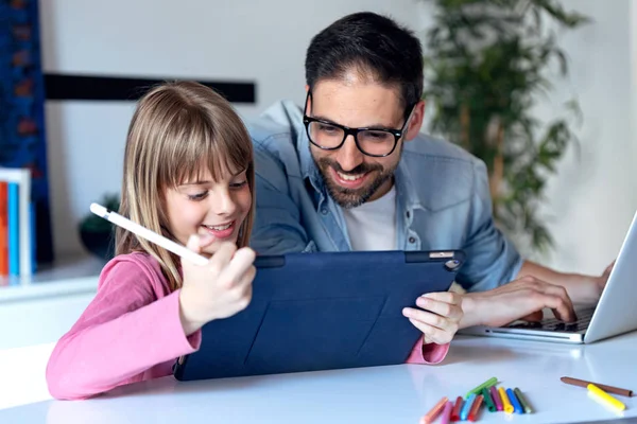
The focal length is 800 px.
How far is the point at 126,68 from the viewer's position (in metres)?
2.68

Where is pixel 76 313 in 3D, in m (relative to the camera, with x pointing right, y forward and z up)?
(-0.64, 2.14, -0.27)

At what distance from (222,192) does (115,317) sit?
0.89 ft

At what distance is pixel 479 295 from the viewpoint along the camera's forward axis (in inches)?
52.0

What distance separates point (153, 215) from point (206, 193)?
0.28 ft

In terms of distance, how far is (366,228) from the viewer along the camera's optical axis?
5.55 ft

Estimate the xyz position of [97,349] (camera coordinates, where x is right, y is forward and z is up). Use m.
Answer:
(-0.26, 0.94, -0.16)

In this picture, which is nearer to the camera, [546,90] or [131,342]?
[131,342]

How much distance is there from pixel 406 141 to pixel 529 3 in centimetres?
168

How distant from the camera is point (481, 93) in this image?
128 inches

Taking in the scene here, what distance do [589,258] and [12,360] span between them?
8.24 feet

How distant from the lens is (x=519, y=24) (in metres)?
3.44

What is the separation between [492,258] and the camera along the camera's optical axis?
1790 mm

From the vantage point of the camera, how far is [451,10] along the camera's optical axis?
129 inches

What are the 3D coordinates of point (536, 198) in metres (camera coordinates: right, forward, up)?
(0.91, 3.34, 0.06)

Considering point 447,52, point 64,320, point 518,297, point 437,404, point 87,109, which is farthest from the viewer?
point 447,52

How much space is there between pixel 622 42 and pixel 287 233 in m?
2.00

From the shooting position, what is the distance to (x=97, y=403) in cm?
95

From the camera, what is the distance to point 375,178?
1567 millimetres

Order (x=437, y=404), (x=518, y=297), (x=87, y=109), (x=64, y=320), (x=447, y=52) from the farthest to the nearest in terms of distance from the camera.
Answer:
(x=447, y=52), (x=87, y=109), (x=64, y=320), (x=518, y=297), (x=437, y=404)

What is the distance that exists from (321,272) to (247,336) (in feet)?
0.42

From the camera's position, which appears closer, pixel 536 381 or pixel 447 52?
pixel 536 381

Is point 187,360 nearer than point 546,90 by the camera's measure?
Yes
